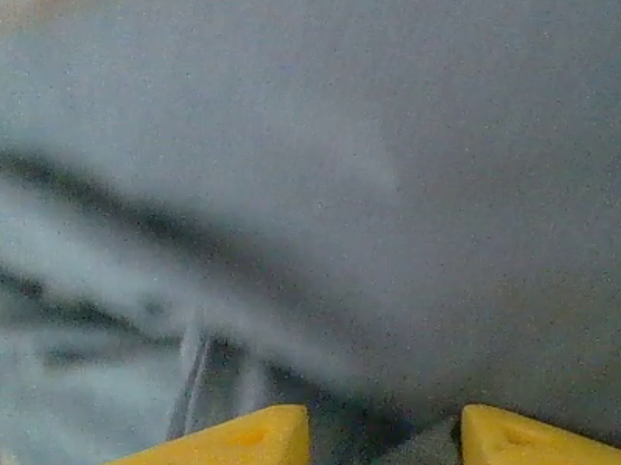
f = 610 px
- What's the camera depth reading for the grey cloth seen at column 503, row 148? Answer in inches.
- Estimated at 4 inches.
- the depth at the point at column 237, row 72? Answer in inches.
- That's 5 inches.
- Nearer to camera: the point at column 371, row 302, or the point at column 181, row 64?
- Looks like the point at column 371, row 302.
